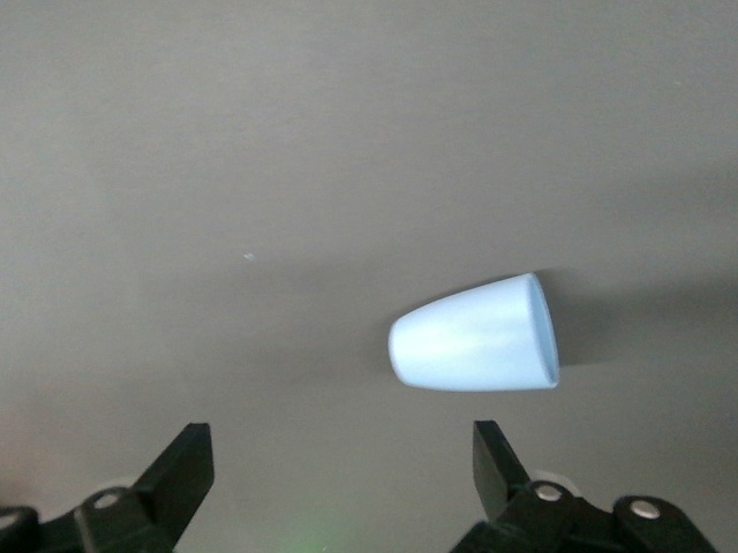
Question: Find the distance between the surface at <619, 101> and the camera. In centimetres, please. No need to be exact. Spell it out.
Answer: Twenty-eight centimetres.

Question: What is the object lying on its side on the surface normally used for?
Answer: It looks like a cup, which is normally used for holding drinks.

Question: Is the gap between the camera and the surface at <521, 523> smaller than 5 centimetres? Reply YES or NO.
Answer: NO.

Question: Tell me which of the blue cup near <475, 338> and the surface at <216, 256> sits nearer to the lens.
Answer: The blue cup near <475, 338>.

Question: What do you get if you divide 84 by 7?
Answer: Dividing 84 by 7 gives 12.

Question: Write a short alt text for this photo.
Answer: A pale blue-white cup lies on its side on a plain grey surface, with two black gripper fingers at the bottom of the view.

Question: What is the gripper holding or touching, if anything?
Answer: The gripper isn't holding anything, as its two fingers are apart with nothing between them.

